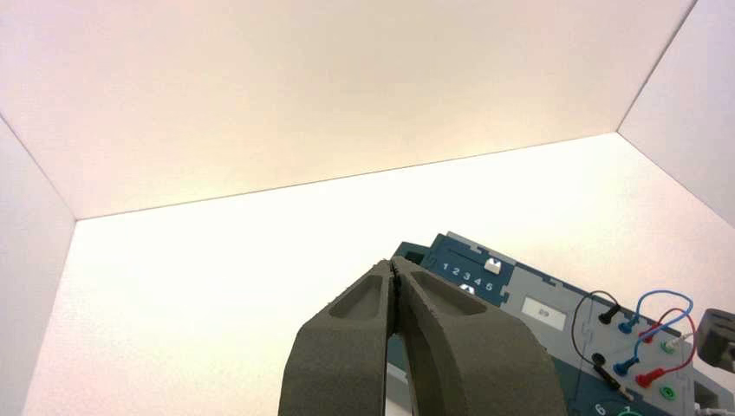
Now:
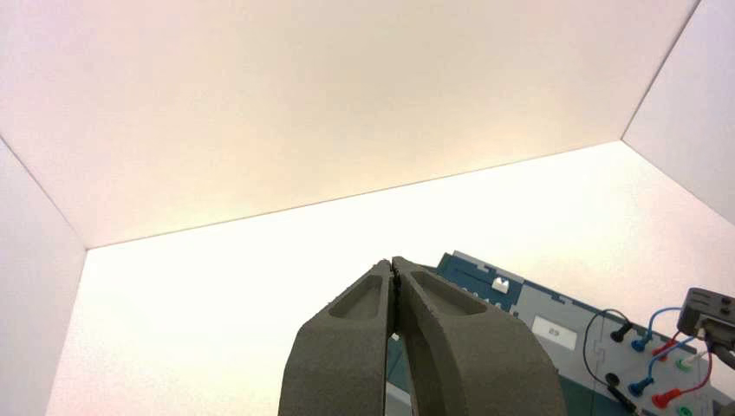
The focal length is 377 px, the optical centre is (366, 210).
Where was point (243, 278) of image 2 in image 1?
[236, 255]
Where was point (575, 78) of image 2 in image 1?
[573, 66]
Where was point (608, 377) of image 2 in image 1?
[595, 357]
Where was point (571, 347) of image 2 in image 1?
[560, 327]
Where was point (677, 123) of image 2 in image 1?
[672, 116]
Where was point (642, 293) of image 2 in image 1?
[630, 276]
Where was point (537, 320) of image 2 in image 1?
[528, 300]
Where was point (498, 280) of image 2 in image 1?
[491, 261]
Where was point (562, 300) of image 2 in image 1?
[552, 282]
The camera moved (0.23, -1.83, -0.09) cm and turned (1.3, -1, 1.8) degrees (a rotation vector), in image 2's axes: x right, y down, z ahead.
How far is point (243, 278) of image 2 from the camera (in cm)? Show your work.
In image 1: (236, 255)
Lens distortion: small
With the camera's turn undone = (236, 255) rotated by (-1.3, 1, -1.8) degrees = (245, 267)
Parallax in y = 267 - 278 = -11 px
Pixels from centre = 267 - 210 = 57 px
Depth = (focal length * move down - pixels from centre * move ahead) / parallax = (377 * (-1.83) - 57 * (-0.09)) / (-11) = (-689.91 - (-5.13)) / (-11) = -684.78 / (-11) = 62.3 cm
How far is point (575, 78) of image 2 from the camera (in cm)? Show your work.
In image 1: (573, 66)
Lens distortion: small
With the camera's turn undone = (573, 66) rotated by (-1.3, 1, -1.8) degrees = (575, 68)
Parallax in y = 68 - 78 = -10 px
Pixels from centre = 68 - 210 = -142 px
Depth = (focal length * move down - pixels from centre * move ahead) / parallax = (377 * (-1.83) - (-142) * (-0.09)) / (-10) = (-689.91 - 12.78) / (-10) = -702.69 / (-10) = 70.3 cm
